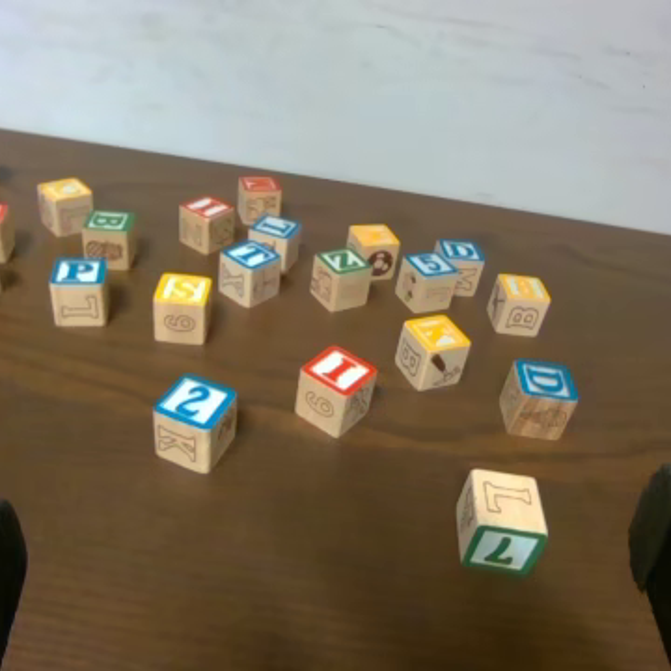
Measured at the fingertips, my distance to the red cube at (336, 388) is 8.2 inches.
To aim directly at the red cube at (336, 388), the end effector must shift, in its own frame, down.
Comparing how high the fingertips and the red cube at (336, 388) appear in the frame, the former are lower.
